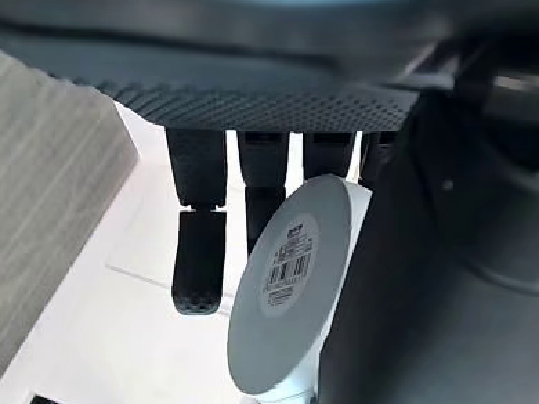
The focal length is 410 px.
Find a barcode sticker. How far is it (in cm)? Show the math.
Pixel: (293, 255)
Edges: (275, 316), (304, 215)
Apparent size = sqrt((304 - 275)**2 + (316 - 215)**2) = 105 px
Actual size ~ 2.9 cm
Distance from the camera = focal length * actual size / apparent size = 410 * 2.9 / 105 = 11.3 cm
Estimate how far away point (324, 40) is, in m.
0.046
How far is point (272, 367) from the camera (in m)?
0.098
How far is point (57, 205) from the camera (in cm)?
117.6
